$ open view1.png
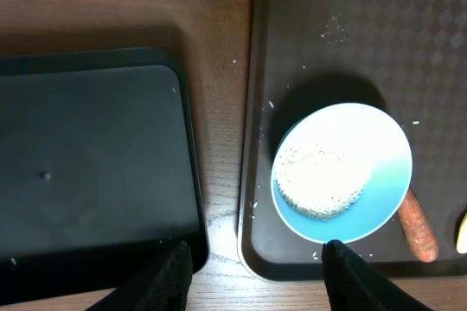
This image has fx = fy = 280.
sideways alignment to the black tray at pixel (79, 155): Left by 15.1 cm
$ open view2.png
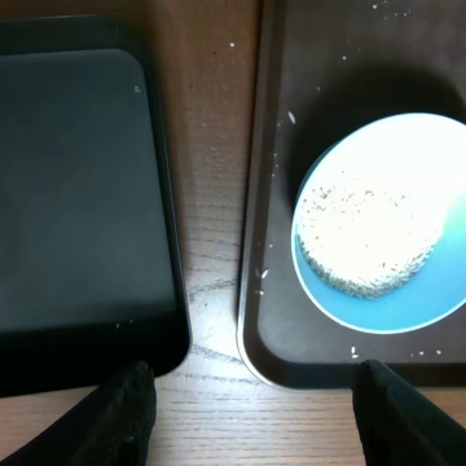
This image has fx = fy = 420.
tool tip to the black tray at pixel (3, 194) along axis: 14.8 cm
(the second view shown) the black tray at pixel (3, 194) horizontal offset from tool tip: Left by 13.8 cm
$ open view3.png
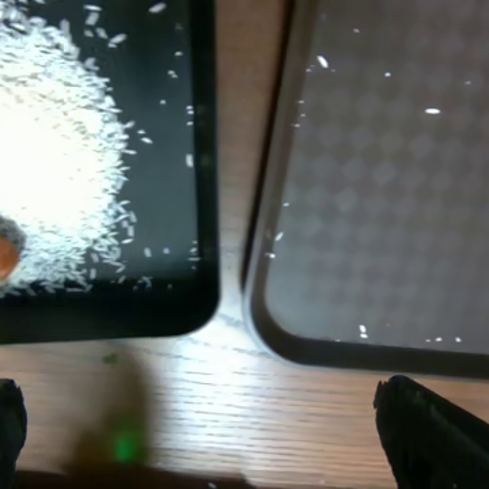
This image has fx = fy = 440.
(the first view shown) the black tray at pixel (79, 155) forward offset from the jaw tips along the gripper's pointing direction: 14.4 cm
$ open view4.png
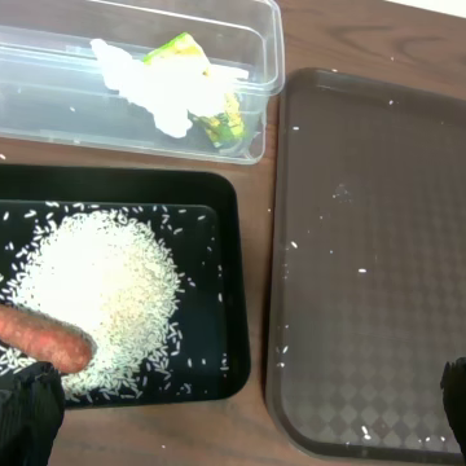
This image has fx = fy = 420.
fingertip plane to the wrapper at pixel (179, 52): 38.2 cm
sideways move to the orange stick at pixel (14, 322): Left by 16.5 cm
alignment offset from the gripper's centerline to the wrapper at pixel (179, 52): Left by 7.1 cm and up by 5.0 cm
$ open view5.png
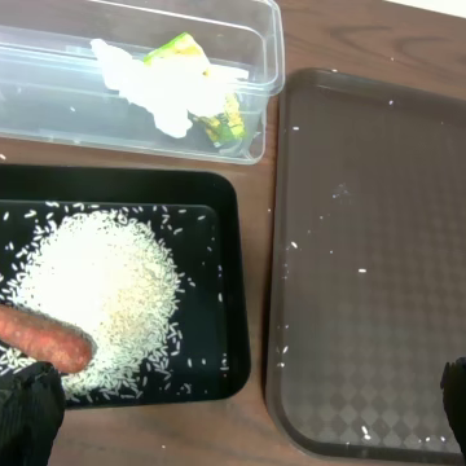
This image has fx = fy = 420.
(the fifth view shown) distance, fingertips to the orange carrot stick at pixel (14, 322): 25.8 cm
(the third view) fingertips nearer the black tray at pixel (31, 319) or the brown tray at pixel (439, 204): The black tray
